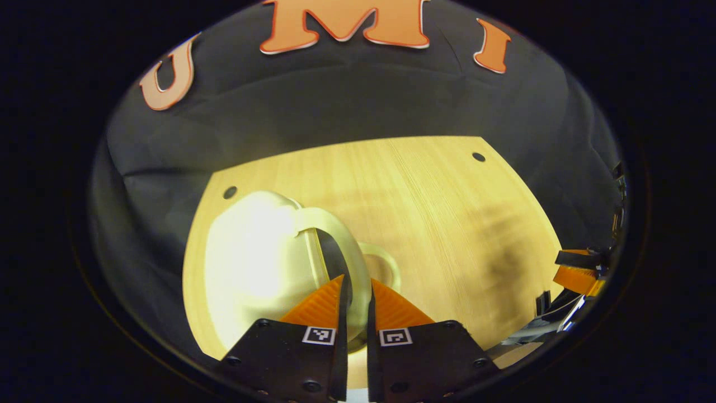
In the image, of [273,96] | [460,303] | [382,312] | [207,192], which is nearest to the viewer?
[382,312]

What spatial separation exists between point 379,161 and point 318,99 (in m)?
0.299

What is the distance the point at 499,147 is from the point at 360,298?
956 mm

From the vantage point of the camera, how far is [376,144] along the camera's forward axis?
63.5cm

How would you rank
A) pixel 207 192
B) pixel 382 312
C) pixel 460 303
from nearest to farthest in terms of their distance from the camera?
pixel 382 312 → pixel 460 303 → pixel 207 192

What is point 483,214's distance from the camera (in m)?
0.423

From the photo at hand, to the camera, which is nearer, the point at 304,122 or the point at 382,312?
the point at 382,312

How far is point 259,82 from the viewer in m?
0.338

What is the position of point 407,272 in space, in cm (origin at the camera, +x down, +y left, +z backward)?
(16.5, -10.9, -35.1)

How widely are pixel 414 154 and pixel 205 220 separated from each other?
0.792m

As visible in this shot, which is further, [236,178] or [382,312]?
[236,178]

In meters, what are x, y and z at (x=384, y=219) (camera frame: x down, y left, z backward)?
(0.040, -0.067, -0.438)

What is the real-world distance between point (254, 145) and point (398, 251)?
0.602 metres

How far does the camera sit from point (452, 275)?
1.098 feet

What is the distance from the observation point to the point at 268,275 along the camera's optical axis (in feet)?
0.459

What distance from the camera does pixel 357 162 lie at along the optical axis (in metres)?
0.575

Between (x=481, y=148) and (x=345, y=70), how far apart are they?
656 mm

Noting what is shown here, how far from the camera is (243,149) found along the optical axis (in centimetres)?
53.3

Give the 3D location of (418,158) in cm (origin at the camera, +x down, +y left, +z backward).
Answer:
(-18.4, -21.3, -57.5)

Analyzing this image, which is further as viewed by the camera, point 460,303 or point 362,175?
point 362,175

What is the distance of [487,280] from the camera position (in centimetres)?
30.9

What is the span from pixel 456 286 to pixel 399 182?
35.5cm

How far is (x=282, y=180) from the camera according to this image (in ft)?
1.788
